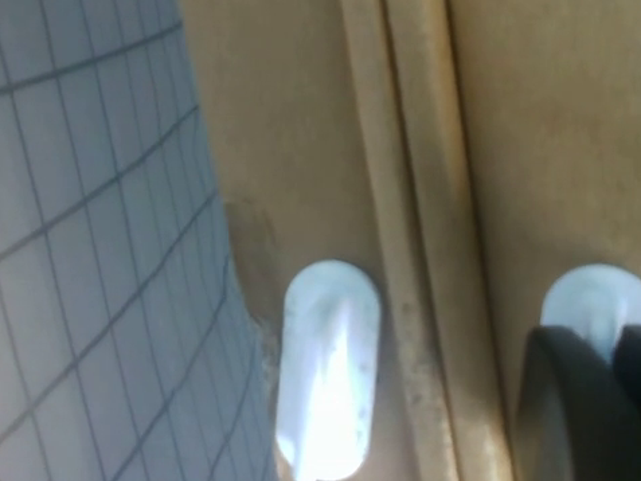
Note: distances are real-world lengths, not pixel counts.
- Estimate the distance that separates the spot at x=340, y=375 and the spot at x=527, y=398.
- 29 mm or so.
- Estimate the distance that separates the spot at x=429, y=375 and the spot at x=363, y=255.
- 22 mm or so.
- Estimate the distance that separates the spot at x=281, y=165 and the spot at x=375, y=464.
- 54 mm or so.
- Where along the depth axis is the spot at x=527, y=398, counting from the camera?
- Approximately 123 mm.
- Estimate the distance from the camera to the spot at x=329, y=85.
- Maybe 120 mm.
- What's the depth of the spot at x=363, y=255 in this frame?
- I'd estimate 128 mm.
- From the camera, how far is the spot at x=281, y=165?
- 126 mm from the camera.
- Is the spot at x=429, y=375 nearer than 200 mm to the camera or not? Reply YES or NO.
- YES
